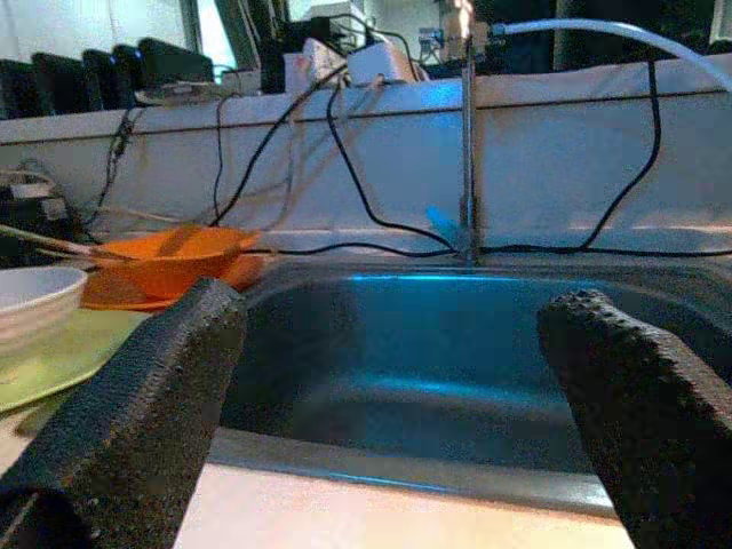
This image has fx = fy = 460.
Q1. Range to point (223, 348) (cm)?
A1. 8.8

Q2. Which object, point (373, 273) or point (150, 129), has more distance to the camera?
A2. point (150, 129)

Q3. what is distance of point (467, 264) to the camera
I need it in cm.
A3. 58.1

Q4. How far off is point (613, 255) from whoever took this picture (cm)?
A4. 57.4

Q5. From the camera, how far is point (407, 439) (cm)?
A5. 52.7

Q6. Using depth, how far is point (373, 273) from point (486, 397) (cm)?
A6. 21.0

